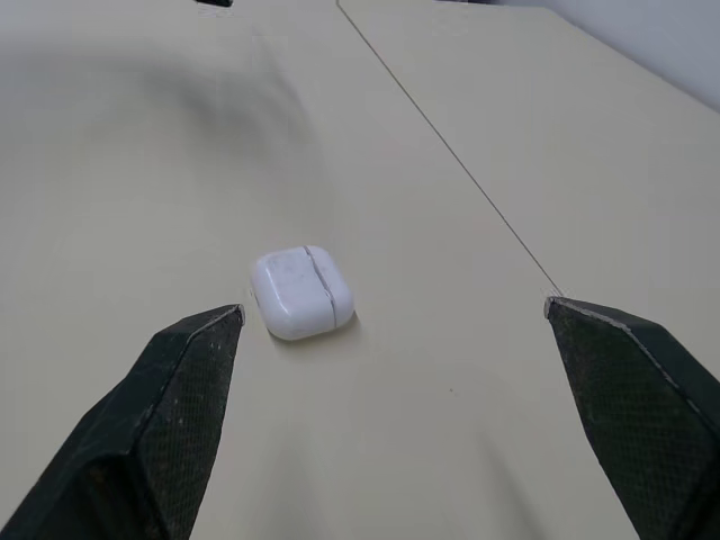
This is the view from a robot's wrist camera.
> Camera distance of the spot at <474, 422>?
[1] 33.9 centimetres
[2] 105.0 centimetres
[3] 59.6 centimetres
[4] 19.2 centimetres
[4]
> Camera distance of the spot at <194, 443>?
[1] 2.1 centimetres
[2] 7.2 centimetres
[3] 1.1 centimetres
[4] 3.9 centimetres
[2]
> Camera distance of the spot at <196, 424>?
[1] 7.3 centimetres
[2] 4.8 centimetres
[1]
